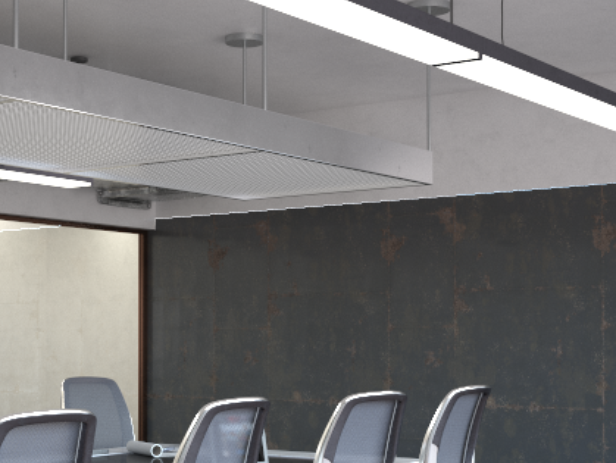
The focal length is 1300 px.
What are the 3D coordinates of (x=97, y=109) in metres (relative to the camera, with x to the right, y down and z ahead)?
(-0.86, -0.50, 5.32)

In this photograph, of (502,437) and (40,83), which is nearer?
(40,83)

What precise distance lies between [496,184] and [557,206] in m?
0.54

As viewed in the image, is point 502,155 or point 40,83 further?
point 502,155

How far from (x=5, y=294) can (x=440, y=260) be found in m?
3.56

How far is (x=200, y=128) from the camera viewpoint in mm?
5884

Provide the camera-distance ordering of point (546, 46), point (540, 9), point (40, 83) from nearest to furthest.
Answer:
point (40, 83), point (540, 9), point (546, 46)

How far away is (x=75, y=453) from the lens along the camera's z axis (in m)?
4.06

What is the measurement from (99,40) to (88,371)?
3840 millimetres

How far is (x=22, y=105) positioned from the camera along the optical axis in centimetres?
518

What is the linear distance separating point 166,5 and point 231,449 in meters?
3.54

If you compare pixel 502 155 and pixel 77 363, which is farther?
pixel 77 363

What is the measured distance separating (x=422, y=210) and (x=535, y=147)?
1.05 m

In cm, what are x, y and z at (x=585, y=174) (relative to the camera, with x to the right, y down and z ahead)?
(204, -42, 980)

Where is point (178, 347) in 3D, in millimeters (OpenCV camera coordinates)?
(-1184, 1062, 11847)

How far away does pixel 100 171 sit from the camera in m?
7.14

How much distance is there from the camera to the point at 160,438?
11.9 meters

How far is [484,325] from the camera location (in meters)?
10.2

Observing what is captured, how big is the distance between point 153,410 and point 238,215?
6.62 feet

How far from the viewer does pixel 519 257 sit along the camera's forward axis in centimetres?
1004

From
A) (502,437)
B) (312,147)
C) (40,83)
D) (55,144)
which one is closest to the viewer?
(40,83)

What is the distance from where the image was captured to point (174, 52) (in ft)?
29.2

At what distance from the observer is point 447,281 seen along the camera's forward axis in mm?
10372
